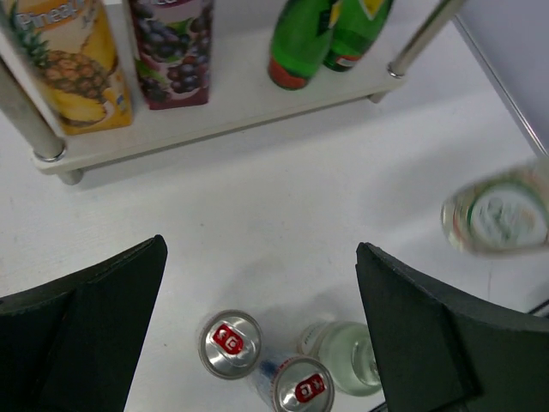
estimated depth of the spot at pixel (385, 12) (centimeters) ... 38
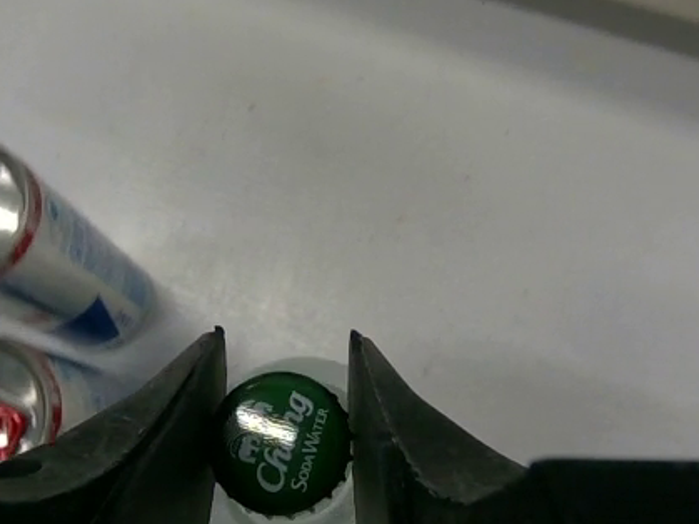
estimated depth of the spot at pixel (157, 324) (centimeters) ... 32
